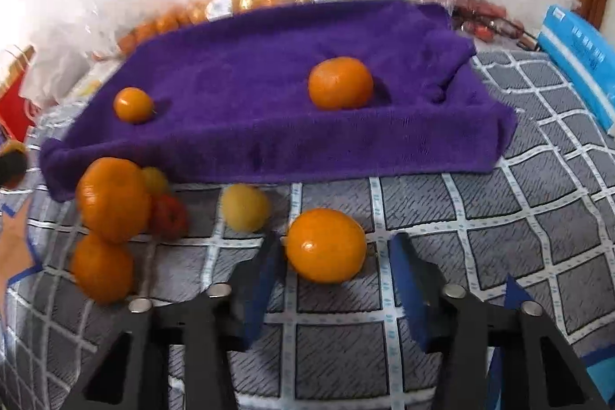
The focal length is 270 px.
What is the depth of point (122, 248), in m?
0.106
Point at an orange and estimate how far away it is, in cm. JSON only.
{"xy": [324, 240], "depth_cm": 10.0}
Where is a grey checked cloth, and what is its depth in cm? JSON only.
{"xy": [541, 216], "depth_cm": 11.7}
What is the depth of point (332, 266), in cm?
9.9
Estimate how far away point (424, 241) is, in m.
0.120
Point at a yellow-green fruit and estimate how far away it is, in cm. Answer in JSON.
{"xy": [245, 204], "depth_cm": 12.3}
